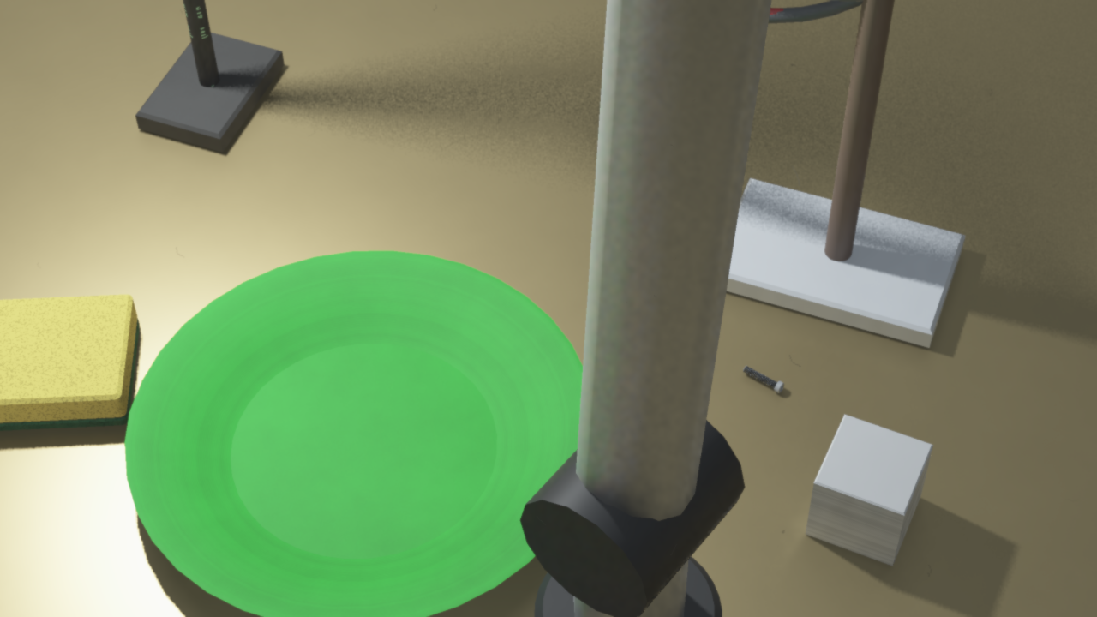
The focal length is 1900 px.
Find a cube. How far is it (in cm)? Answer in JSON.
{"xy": [868, 489], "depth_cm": 91.9}
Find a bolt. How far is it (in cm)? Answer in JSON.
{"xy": [764, 379], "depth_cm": 101.5}
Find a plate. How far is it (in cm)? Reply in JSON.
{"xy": [353, 436], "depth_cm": 99.4}
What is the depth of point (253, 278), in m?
1.041
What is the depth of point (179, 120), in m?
1.133
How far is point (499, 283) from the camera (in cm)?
103.7
